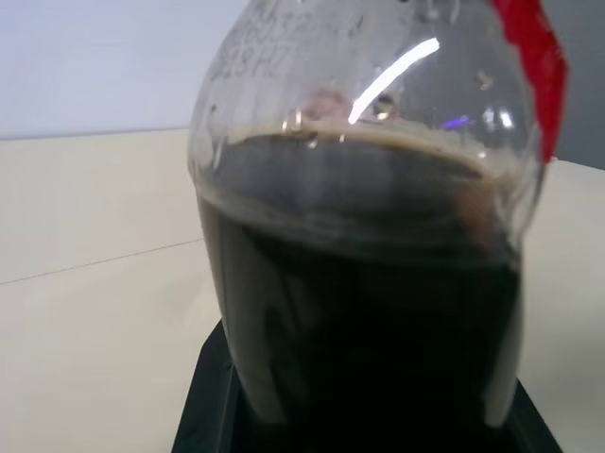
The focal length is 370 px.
Q: What distance separates the spot at (x=81, y=288) from the camera? I need it in centimeters. Say it as you would aloud.
A: Twenty-four centimetres
Q: Say which is more distant from the camera: the spot at (x=308, y=306) or the spot at (x=177, y=237).
A: The spot at (x=177, y=237)
Q: Which object has the greater depth, the spot at (x=199, y=243) or the spot at (x=535, y=432)?
A: The spot at (x=199, y=243)
